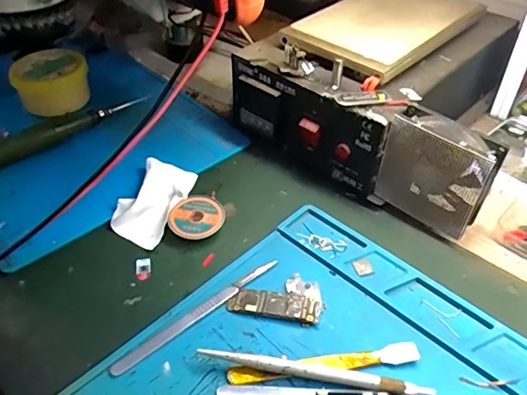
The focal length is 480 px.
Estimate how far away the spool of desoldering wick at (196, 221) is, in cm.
39.3
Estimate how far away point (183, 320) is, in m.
0.330
